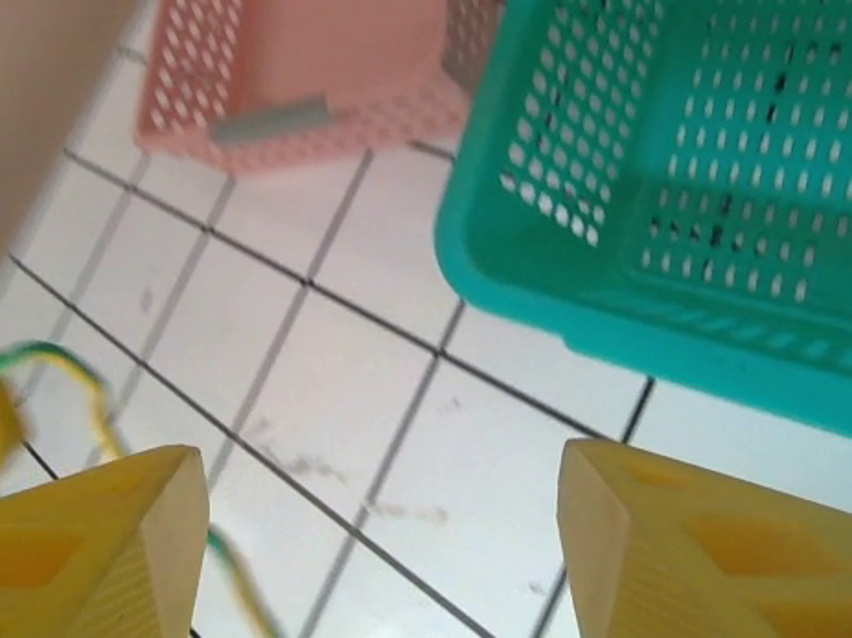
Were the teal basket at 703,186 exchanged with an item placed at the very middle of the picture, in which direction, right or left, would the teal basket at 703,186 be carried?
Left
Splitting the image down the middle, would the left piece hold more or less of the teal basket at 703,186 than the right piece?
Less
